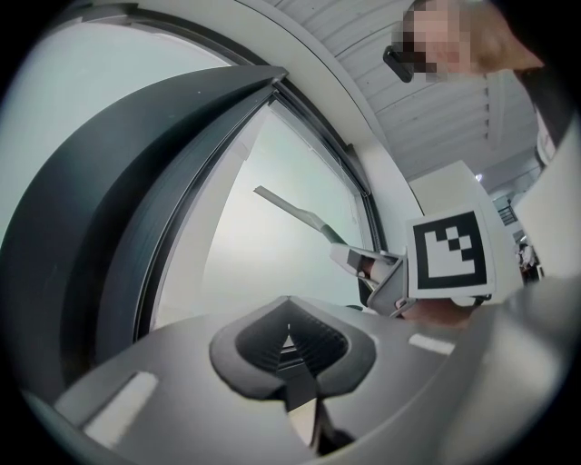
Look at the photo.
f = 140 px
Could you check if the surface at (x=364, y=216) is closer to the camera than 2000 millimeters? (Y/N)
Y
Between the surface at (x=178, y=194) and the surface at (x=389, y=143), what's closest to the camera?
the surface at (x=178, y=194)
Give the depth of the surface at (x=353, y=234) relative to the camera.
~621 millimeters
